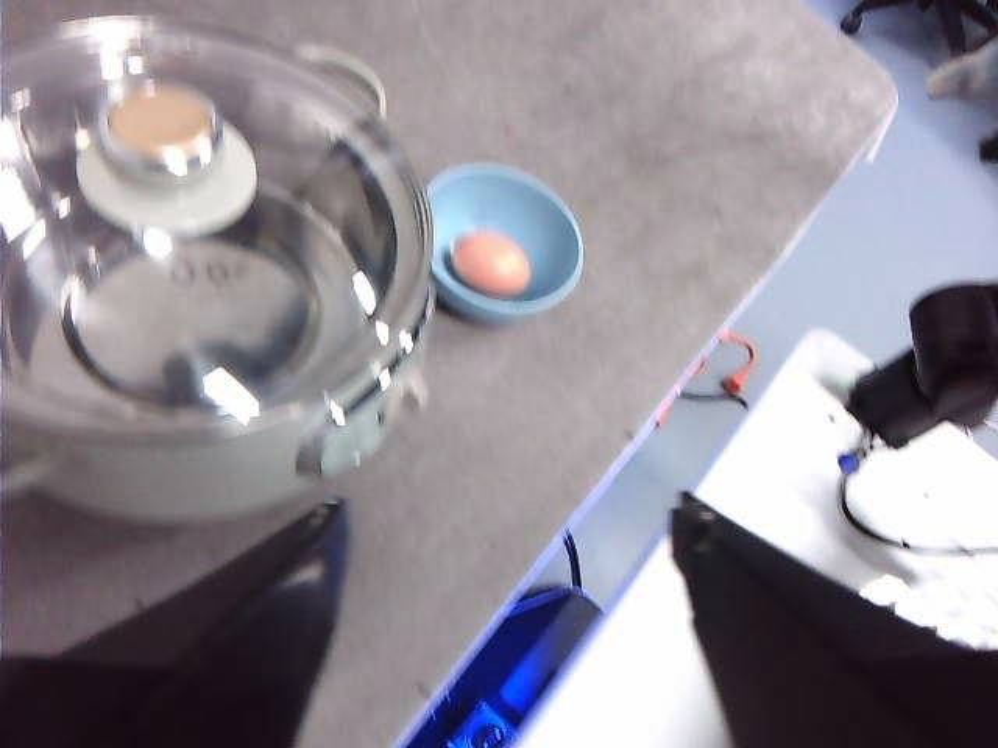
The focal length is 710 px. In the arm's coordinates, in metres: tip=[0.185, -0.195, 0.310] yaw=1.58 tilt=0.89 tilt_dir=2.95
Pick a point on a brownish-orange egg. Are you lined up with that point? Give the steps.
Brownish-orange egg: at (488, 261)
Going straight down, the gripper lands at: (376, 686)
Error right in the image ≈ 0.048 m
Error up in the image ≈ 0.268 m
Image right, in the arm's axes = (cos(yaw), sin(yaw)) = (cos(1.58), sin(1.58)) = (-0.009, 1.000)
Image up, in the arm's axes = (-sin(yaw), cos(yaw)) = (-1.000, -0.009)
Move = error right · image right + error up · image up = 0.048 · (-0.009, 1.000) + 0.268 · (-1.000, -0.009) = (-0.268, 0.046) m
Target = tip + move = (0.185, -0.195) + (-0.268, 0.046) = (-0.083, -0.149) m
Distance to move = √((-0.268)² + 0.046²) = 0.272 m
Lined up (within 0.02 m)? 0.272 ≥ 0.02, so no
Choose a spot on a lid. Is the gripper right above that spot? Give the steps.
Lid: at (205, 264)
Going straight down, the gripper lands at: (376, 686)
Error right in the image ≈ -0.126 m
Error up in the image ≈ 0.224 m
Image right, in the arm's axes = (cos(yaw), sin(yaw)) = (cos(1.58), sin(1.58)) = (-0.009, 1.000)
Image up, in the arm's axes = (-sin(yaw), cos(yaw)) = (-1.000, -0.009)
Move = error right · image right + error up · image up = -0.126 · (-0.009, 1.000) + 0.224 · (-1.000, -0.009) = (-0.223, -0.128) m
Target = tip + move = (0.185, -0.195) + (-0.223, -0.128) = (-0.038, -0.323) m
Distance to move = √((-0.223)² + (-0.128)²) = 0.257 m
Lined up (within 0.02 m)? 0.257 ≥ 0.02, so no
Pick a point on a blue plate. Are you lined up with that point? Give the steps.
Blue plate: at (555, 232)
Going straight down, the gripper lands at: (376, 686)
Error right in the image ≈ 0.096 m
Error up in the image ≈ 0.295 m
Image right, in the arm's axes = (cos(yaw), sin(yaw)) = (cos(1.58), sin(1.58)) = (-0.009, 1.000)
Image up, in the arm's axes = (-sin(yaw), cos(yaw)) = (-1.000, -0.009)
Move = error right · image right + error up · image up = 0.096 · (-0.009, 1.000) + 0.295 · (-1.000, -0.009) = (-0.296, 0.093) m
Target = tip + move = (0.185, -0.195) + (-0.296, 0.093) = (-0.111, -0.102) m
Distance to move = √((-0.296)² + 0.093²) = 0.310 m
Lined up (within 0.02 m)? 0.310 ≥ 0.02, so no
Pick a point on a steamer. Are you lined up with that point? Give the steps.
Steamer: at (189, 452)
Going straight down, the gripper lands at: (376, 686)
Error right in the image ≈ -0.094 m
Error up in the image ≈ 0.075 m
Image right, in the arm's axes = (cos(yaw), sin(yaw)) = (cos(1.58), sin(1.58)) = (-0.009, 1.000)
Image up, in the arm's axes = (-sin(yaw), cos(yaw)) = (-1.000, -0.009)
Move = error right · image right + error up · image up = -0.094 · (-0.009, 1.000) + 0.075 · (-1.000, -0.009) = (-0.074, -0.095) m
Target = tip + move = (0.185, -0.195) + (-0.074, -0.095) = (0.111, -0.290) m
Distance to move = √((-0.074)² + (-0.095)²) = 0.120 m
Lined up (within 0.02 m)? 0.120 ≥ 0.02, so no
